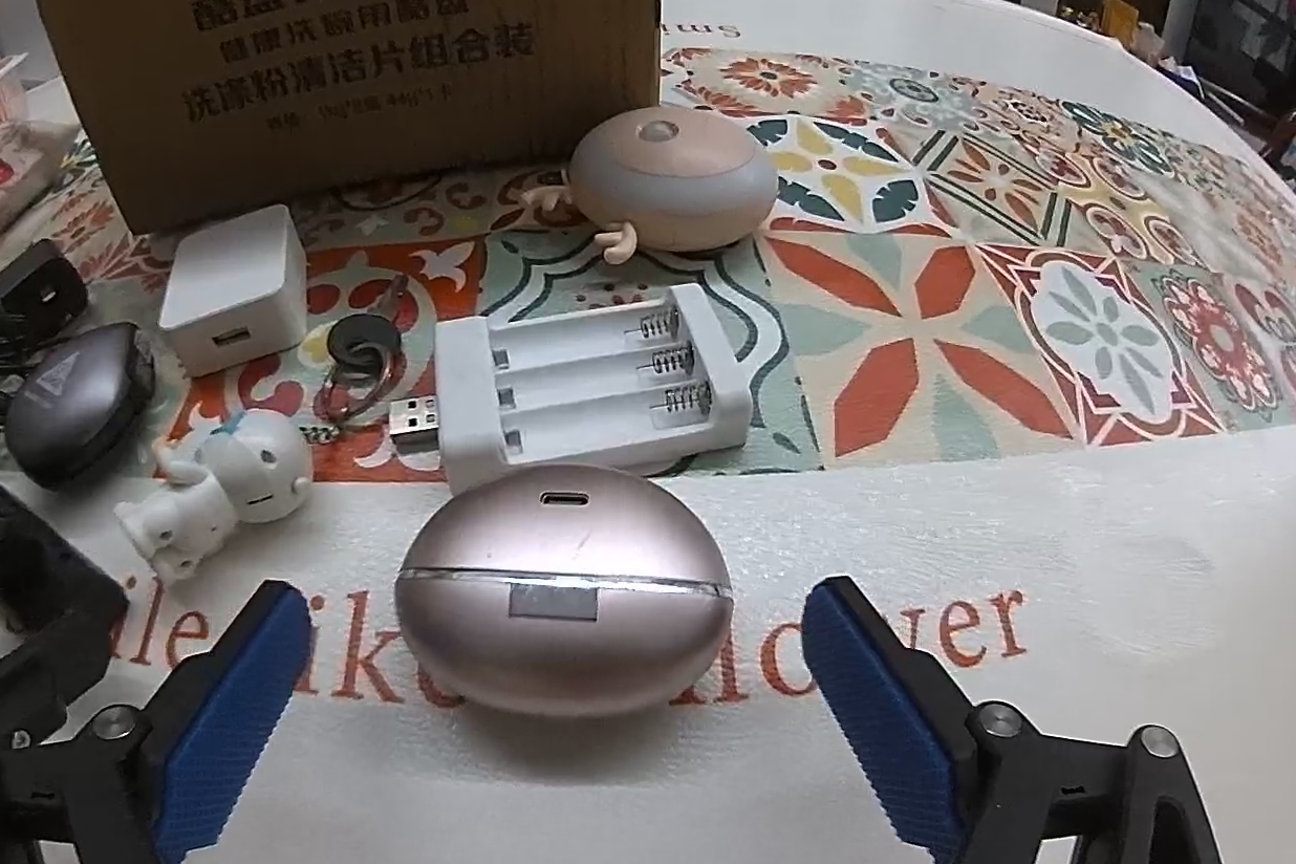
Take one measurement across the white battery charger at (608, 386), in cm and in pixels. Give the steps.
Real span: about 9.0 cm
Edges: (390, 420), (742, 366)
Span in pixels = sqrt((742 - 390)^2 + (420 - 366)^2) = 356 px
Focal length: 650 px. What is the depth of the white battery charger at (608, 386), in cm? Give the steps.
Distance from the camera = focal length * real span / span in pixels = 650 * 9.0 / 356 = 16.4 cm
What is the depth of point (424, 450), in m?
0.161
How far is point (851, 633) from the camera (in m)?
0.087
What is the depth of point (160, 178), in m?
0.215
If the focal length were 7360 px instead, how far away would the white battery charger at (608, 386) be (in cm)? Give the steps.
Distance from the camera = focal length * real span / span in pixels = 7360 * 9.0 / 356 = 186.1 cm
